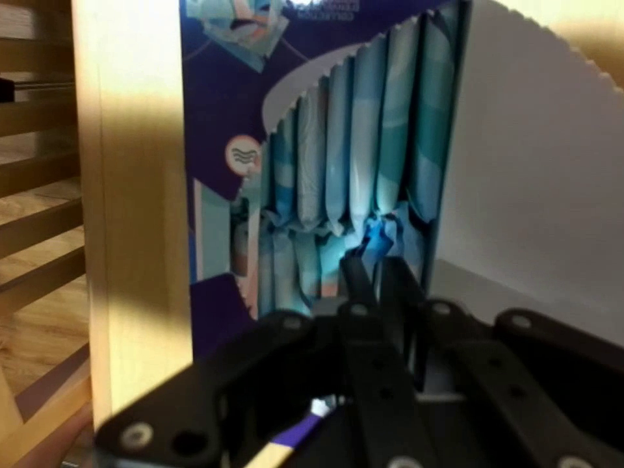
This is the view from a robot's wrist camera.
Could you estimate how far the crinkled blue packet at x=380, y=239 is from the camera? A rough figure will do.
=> 18 cm.
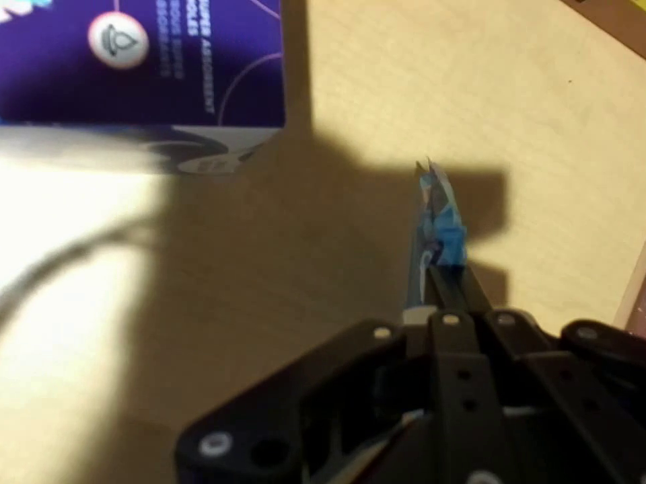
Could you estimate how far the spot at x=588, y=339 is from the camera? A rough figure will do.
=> 11 cm.
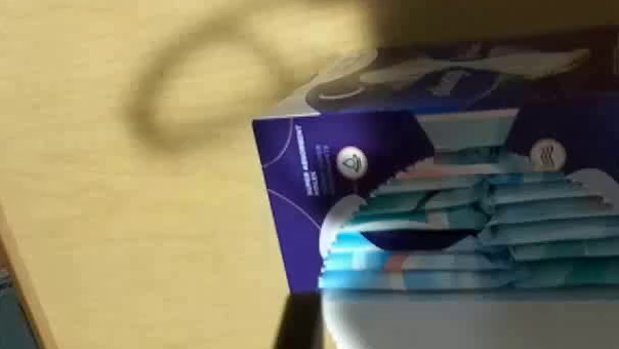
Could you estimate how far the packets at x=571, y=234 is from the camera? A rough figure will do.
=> 32 cm.
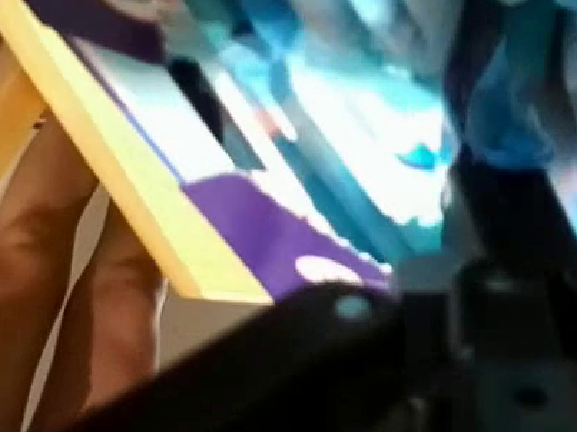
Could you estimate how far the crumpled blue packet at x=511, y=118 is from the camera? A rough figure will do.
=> 16 cm.
